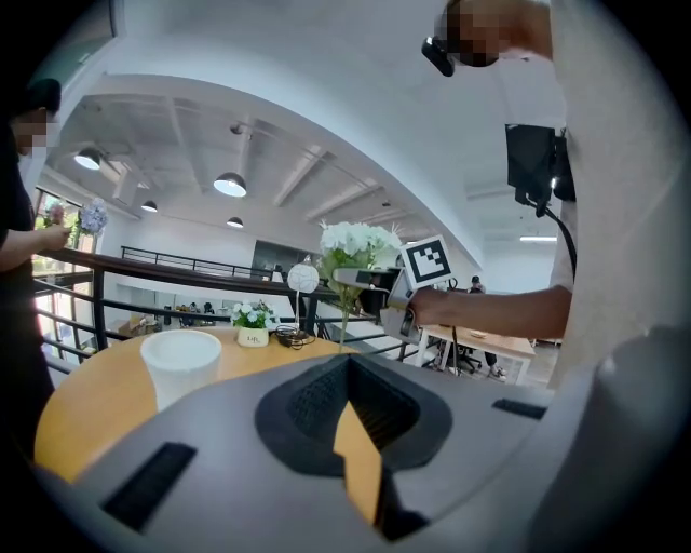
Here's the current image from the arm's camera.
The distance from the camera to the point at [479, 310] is 0.2 metres.
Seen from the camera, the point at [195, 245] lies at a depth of 3.9 metres.
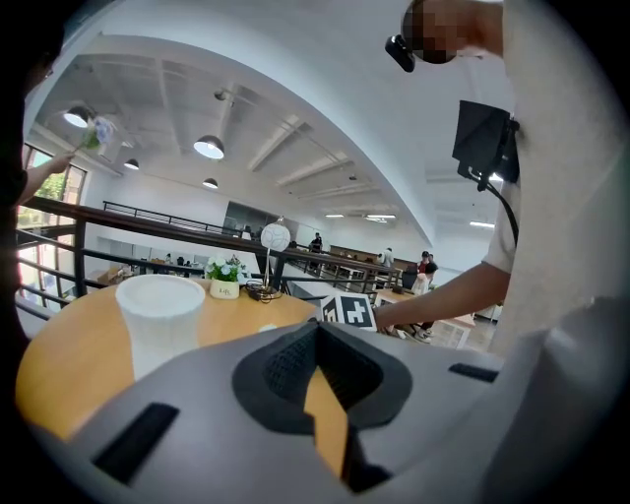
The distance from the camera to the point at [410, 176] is 2.3 metres.
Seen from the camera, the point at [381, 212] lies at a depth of 5.0 metres.
